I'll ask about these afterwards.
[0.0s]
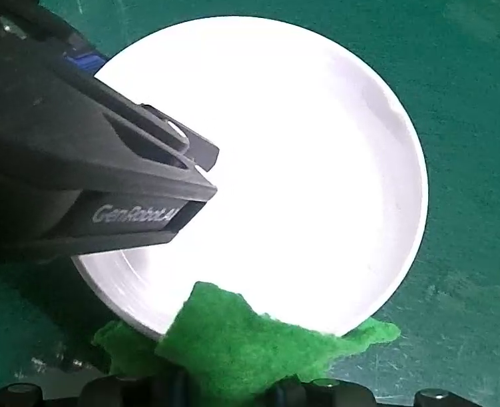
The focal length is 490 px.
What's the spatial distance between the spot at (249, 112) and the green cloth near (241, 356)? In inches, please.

About 3.8 inches.

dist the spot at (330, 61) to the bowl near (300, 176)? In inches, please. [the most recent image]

About 1.7 inches.

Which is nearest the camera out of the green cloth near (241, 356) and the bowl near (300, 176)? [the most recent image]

The green cloth.

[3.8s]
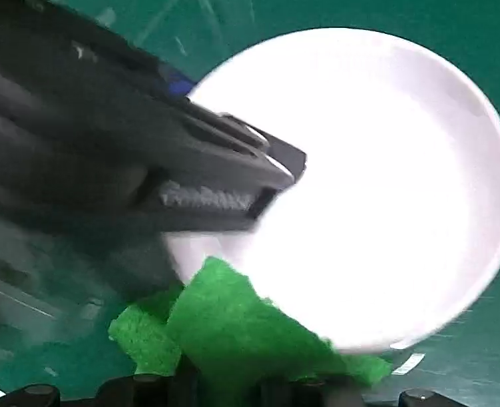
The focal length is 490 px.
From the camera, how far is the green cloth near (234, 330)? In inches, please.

About 4.6 inches.

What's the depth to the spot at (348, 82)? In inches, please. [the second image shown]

About 7.0 inches.

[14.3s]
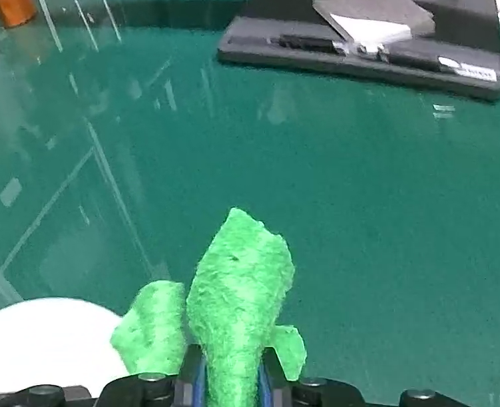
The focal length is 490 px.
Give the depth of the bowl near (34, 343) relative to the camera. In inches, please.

About 7.0 inches.

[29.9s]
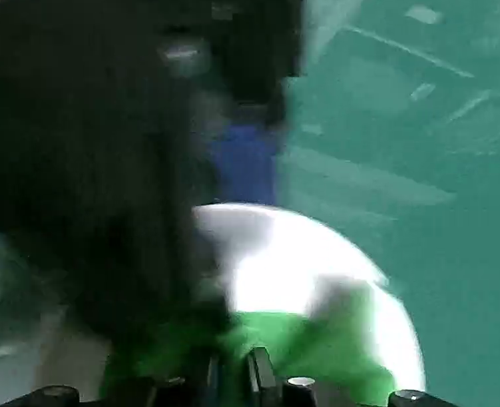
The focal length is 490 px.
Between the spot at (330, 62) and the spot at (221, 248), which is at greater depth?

The spot at (330, 62).

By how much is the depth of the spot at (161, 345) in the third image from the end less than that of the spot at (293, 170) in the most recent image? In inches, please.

5.8 inches.

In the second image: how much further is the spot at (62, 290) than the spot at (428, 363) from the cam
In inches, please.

About 1.8 inches.

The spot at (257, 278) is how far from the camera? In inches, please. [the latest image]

About 6.0 inches.

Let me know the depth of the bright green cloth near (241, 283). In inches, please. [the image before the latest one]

About 5.3 inches.

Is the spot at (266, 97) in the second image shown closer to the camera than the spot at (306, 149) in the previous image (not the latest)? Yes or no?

Yes.

